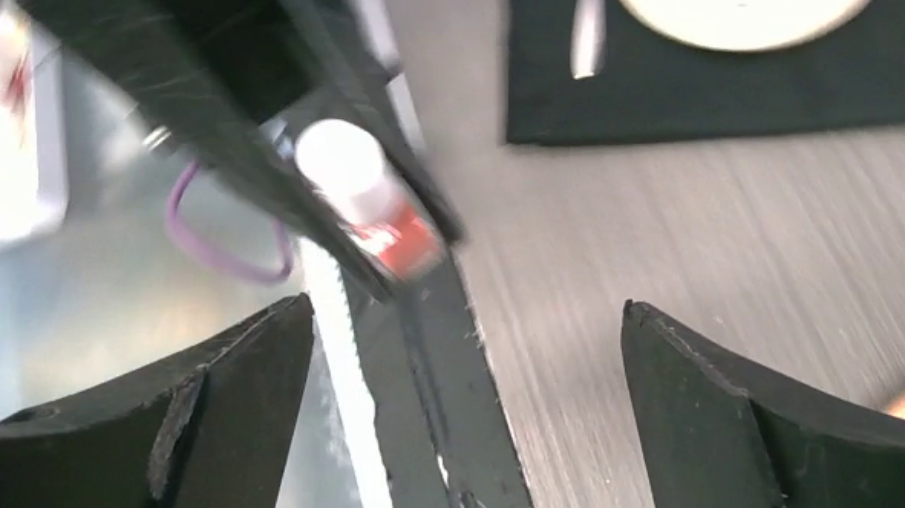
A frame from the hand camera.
### How far is the white cap at x=343, y=161 from the end effector fingertips?
(1) 0.047 m
(2) 0.023 m
1

### how far do the fingers have to go forward to get to the fork at x=588, y=49
(1) 1.712 m
(2) 0.789 m
(3) 3.712 m
(4) 0.364 m
4

### Where does the fork at x=588, y=49 sit, left or right, with respect to the gripper?
(1) left
(2) right
2

